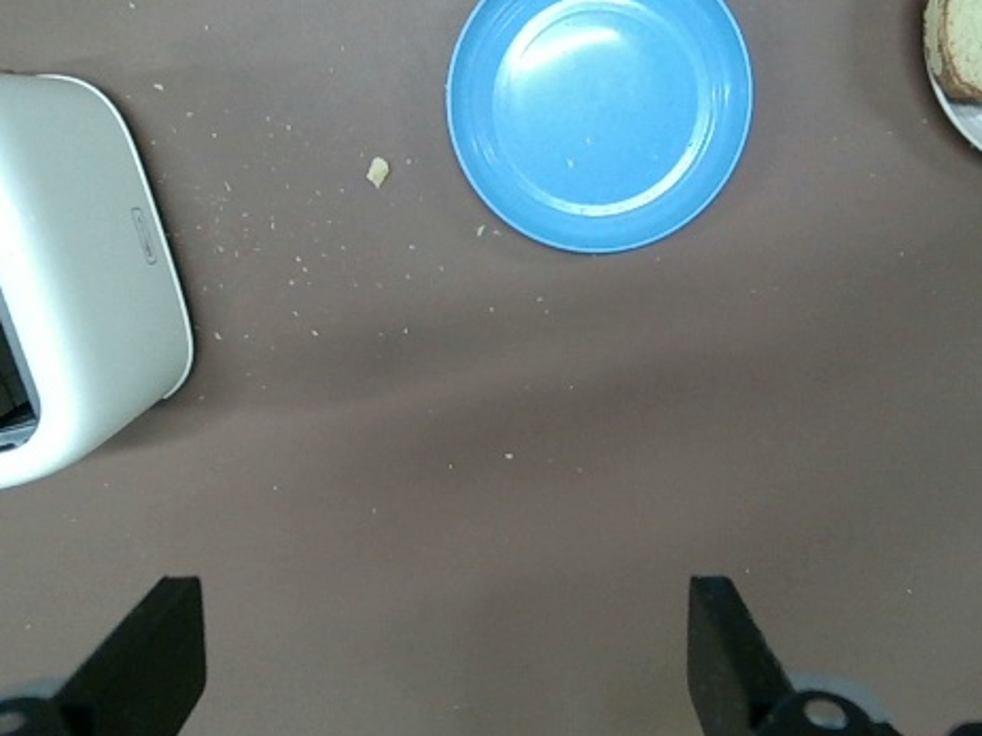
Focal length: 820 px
The toaster lands on which side, right or left, if the image is flipped side-to-side?
1. right
2. left
1
Should a rope on the toaster be pulled leftwards to centre it in the frame?
1. no
2. yes
1
